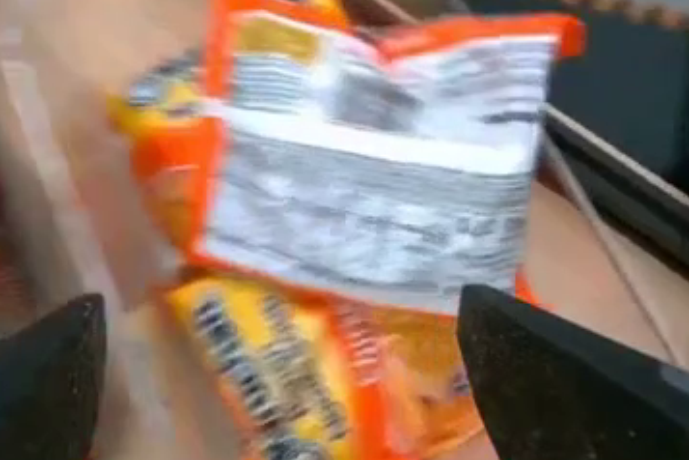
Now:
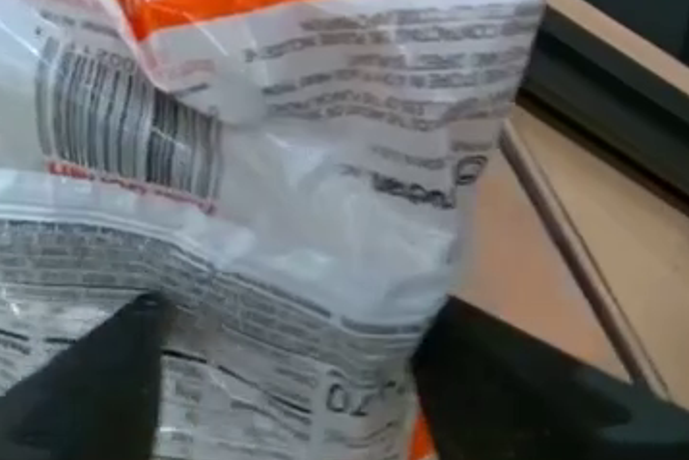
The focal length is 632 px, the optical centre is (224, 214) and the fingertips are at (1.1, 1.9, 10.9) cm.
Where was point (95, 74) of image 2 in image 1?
[362, 85]
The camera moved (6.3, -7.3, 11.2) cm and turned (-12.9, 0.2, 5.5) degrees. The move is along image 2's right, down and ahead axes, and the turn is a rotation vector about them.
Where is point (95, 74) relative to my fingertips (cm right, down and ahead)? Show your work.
Same point in image 1: (362, 85)
Lens distortion: small
With the camera's turn undone = (362, 85) rotated by (12.9, -0.2, -5.5) degrees = (349, -87)
Parallax in x = 349 − 95 = 254 px
Pixels from centre = 349 − 224 = 125 px
Depth = (focal length × move right − pixels from centre × move ahead) ÷ parallax = (632 × 6.3 − 125 × 11.2) ÷ 254 = (3981.6 − 1400) ÷ 254 = 2581.6 ÷ 254 = 10.2 cm
Right of the camera = (x − centre x) × depth ÷ focal length = (95 − 224) × 10.2 ÷ 632 = -2.1 cm
Down from the camera = (y − centre y) × depth ÷ focal length = (74 − 214) × 10.2 ÷ 632 = -2.3 cm
From the fingertips = (right, down, depth) − fingertips = (-2.1, -2.3, 10.2) − (1.1, 1.9, 10.9) = (-3.2, -4.2, -0.7) cm
Between the fingers? no
